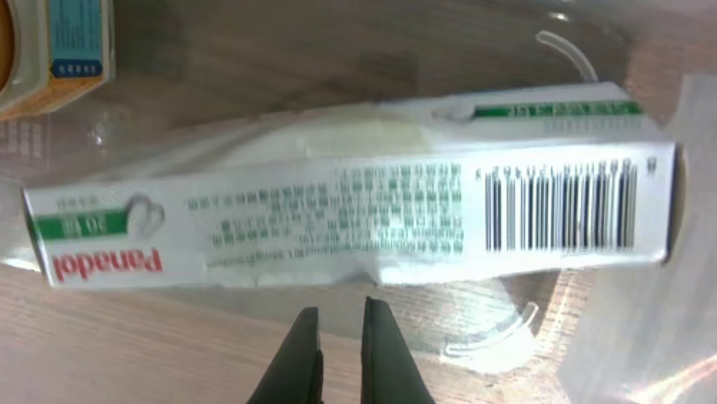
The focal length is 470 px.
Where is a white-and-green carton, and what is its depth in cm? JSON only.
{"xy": [475, 185], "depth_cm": 8.3}
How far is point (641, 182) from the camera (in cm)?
8.3
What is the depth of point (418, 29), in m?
0.130
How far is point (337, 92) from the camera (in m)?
0.137
